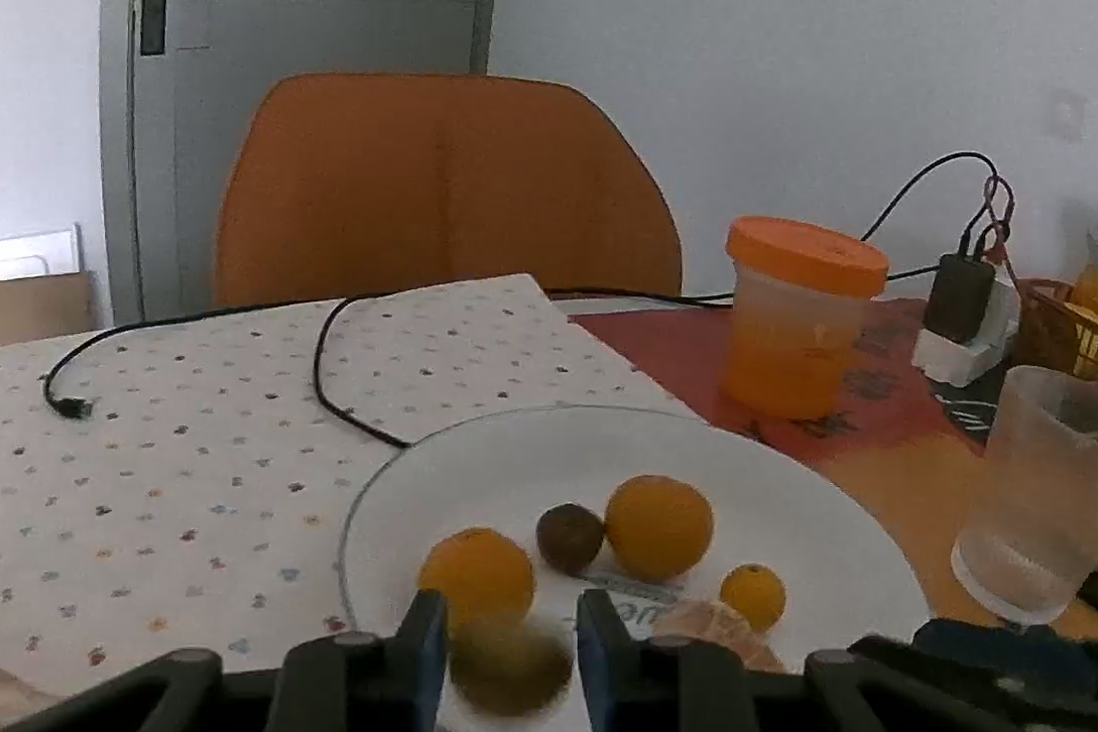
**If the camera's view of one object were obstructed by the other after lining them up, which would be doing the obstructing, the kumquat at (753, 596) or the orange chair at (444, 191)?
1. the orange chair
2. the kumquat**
2

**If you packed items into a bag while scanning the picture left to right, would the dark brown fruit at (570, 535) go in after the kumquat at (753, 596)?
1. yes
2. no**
2

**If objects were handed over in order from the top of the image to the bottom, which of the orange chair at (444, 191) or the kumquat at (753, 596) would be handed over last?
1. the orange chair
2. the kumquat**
2

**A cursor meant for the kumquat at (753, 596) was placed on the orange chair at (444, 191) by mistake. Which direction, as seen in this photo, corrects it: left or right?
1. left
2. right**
2

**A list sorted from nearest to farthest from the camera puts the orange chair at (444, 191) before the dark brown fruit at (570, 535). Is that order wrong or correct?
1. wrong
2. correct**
1

